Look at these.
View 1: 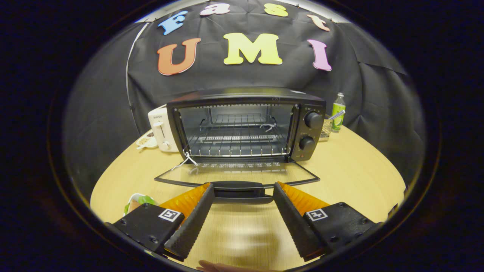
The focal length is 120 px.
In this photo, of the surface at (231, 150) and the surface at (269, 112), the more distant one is the surface at (269, 112).
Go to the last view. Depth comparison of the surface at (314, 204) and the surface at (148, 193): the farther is the surface at (148, 193).
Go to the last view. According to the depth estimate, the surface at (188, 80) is 60 cm from the camera.
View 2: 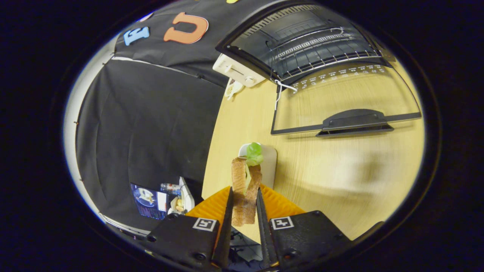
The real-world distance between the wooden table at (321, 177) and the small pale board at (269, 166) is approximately 9 cm.
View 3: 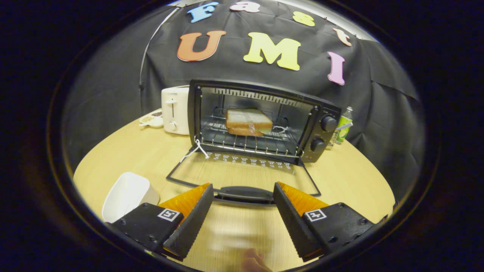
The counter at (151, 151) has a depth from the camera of 25 cm.
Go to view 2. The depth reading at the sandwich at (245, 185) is 13 cm.
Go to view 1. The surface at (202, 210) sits 10 cm from the camera.
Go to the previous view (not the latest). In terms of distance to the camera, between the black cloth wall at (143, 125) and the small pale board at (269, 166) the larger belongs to the black cloth wall.
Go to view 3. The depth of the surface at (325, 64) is 54 cm.
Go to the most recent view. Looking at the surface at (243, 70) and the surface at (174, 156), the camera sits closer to the surface at (174, 156).
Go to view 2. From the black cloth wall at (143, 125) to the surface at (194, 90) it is 49 cm.
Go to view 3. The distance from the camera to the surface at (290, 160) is 30 cm.
